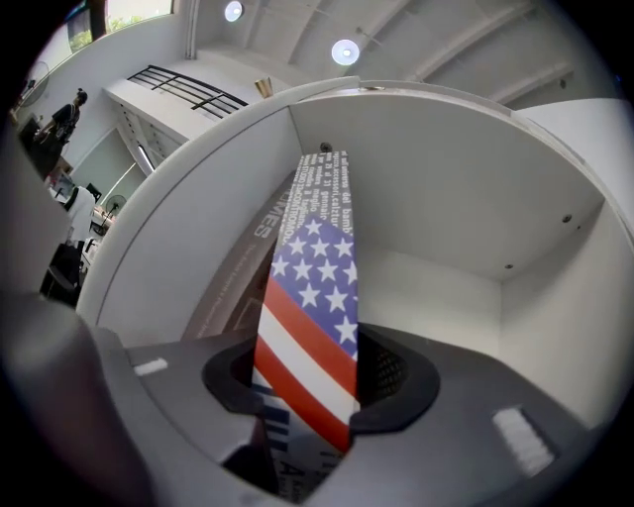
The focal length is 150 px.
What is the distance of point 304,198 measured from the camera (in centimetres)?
8.8

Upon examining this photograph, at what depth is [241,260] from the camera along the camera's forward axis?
11.4 cm

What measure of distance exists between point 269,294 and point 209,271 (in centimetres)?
8.3

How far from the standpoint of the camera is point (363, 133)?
0.412 feet

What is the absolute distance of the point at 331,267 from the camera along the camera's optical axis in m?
0.07

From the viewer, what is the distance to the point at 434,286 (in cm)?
22.1

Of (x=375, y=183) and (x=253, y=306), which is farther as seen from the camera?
(x=375, y=183)

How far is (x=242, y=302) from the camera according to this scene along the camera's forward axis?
0.332 ft

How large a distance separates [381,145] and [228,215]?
0.16 metres

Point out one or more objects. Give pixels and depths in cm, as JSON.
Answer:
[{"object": "brown book", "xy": [238, 277], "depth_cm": 10.7}]

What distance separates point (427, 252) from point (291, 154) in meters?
0.26

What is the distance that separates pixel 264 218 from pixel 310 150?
0.11 metres

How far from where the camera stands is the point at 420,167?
0.13 metres

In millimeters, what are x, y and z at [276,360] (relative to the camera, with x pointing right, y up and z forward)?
(-17, -44, 51)

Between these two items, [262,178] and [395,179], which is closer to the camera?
[262,178]

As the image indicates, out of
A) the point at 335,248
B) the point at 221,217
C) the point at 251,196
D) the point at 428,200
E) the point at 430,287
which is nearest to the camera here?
the point at 335,248

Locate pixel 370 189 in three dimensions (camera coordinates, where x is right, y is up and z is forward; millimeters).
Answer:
(69, 82, 183)

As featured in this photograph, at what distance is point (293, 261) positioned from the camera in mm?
69
